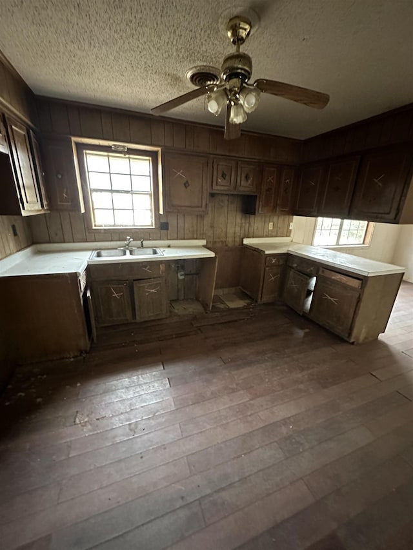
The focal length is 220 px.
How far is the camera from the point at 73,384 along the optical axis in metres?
1.91

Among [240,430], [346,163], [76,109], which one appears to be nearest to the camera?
[240,430]

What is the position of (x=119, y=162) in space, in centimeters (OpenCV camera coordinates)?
(-112, -146, 290)

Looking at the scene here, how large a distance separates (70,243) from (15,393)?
1688mm

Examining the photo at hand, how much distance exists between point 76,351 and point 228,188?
2.71m

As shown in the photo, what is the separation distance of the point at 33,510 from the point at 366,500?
1.75m

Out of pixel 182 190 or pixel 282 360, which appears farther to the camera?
pixel 182 190

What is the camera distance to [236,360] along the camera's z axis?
2.28m

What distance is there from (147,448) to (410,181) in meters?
3.30

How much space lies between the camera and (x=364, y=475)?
4.39 feet

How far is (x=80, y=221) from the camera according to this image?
2803 mm

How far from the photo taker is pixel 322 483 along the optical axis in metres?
1.29

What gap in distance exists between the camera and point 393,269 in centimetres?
242

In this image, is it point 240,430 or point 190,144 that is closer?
point 240,430

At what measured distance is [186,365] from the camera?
217 cm

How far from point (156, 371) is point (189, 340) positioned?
56 centimetres

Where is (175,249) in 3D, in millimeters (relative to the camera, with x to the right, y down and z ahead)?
(-430, -362, 3148)

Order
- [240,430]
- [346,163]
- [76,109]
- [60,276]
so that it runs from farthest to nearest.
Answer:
[346,163] → [76,109] → [60,276] → [240,430]

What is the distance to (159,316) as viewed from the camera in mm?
2941

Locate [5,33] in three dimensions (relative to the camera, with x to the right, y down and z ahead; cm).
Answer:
(-127, -152, 142)

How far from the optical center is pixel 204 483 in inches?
50.0

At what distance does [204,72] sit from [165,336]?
2478 millimetres

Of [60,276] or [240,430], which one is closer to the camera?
[240,430]
